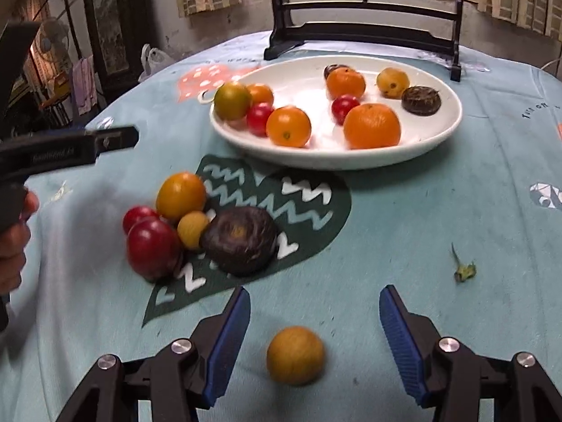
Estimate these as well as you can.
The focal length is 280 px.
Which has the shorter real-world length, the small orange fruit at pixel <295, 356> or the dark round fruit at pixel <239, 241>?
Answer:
the small orange fruit
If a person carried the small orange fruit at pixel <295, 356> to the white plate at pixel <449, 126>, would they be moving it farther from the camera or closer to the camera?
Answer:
farther
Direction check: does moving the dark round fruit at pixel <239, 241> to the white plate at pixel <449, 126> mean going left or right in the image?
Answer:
right
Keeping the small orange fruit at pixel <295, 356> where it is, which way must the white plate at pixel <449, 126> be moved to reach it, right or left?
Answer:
left
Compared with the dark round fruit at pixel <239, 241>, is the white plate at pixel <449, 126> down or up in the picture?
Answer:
up
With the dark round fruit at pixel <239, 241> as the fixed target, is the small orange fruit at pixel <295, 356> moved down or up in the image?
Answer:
up
